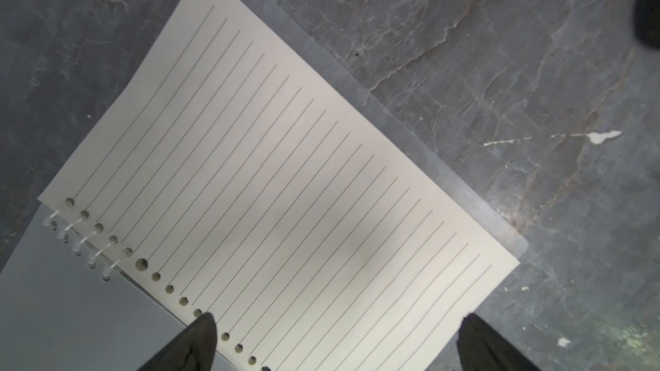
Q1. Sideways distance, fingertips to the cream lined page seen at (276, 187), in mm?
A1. About 34 millimeters to the left, I think.

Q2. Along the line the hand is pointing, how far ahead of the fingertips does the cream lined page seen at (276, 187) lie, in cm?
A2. About 6.1 centimeters, forward only.

